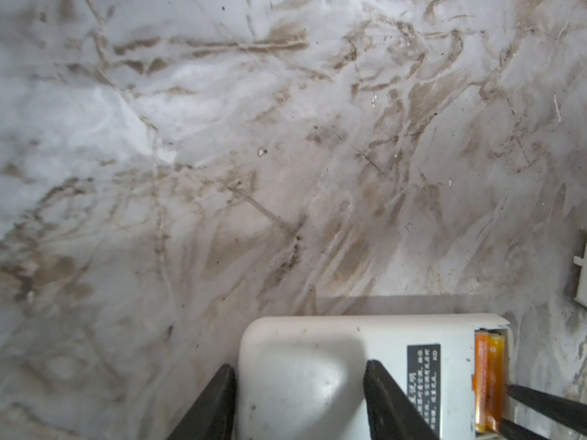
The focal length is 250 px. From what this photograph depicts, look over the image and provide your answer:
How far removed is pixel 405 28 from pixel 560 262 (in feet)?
0.541

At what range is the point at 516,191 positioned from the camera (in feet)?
0.504

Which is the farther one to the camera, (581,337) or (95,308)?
(581,337)

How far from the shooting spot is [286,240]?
11.0cm

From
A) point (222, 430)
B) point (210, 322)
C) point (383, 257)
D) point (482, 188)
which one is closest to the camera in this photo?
point (222, 430)

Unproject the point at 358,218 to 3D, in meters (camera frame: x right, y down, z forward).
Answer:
(0.031, 0.000, 0.121)

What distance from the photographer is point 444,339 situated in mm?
106

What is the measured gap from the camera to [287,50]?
12.0 centimetres

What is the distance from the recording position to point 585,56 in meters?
0.186

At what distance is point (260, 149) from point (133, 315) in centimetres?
7.7

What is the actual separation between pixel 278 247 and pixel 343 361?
48 mm

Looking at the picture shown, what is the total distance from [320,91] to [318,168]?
0.114 ft

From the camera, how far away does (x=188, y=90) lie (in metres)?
0.105

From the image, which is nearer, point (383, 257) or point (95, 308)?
point (95, 308)

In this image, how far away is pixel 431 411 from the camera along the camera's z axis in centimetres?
10.0

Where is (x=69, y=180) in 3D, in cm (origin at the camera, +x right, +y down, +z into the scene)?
(-7.8, -1.3, 9.1)

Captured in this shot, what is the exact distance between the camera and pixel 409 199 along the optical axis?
13.0 centimetres

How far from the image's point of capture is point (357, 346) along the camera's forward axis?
3.73 inches

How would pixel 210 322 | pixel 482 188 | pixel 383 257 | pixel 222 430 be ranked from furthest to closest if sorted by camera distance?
pixel 482 188, pixel 383 257, pixel 210 322, pixel 222 430

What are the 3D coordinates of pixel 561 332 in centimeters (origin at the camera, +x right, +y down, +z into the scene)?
(16.7, 6.5, 15.3)

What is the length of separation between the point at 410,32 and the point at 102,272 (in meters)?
0.179

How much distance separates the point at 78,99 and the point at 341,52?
0.364 feet
